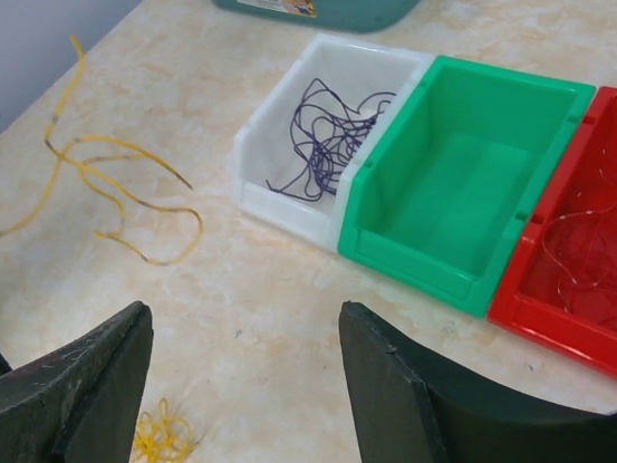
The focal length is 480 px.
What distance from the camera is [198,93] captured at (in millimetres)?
595

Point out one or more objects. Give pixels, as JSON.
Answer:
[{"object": "thin yellow cable", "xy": [111, 185]}]

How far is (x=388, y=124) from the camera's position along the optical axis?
0.392 m

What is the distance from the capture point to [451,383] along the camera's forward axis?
85 mm

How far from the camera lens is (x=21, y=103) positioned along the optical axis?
71.0cm

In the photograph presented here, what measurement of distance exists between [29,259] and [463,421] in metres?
0.563

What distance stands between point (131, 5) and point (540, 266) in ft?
2.442

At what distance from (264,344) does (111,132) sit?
0.366m

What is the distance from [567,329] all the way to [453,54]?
325mm

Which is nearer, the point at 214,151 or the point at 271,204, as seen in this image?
the point at 271,204

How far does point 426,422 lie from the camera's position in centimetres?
7.9

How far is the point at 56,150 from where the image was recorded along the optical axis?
605 mm

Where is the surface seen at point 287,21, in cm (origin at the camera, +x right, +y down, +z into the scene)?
(-2.9, -26.7, 61.9)

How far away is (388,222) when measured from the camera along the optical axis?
16.92 inches

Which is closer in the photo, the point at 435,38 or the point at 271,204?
the point at 271,204

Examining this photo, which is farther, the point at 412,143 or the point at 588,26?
the point at 588,26

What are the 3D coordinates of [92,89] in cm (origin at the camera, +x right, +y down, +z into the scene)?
(-30.6, -20.0, 65.7)

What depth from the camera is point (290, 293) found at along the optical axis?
423 mm
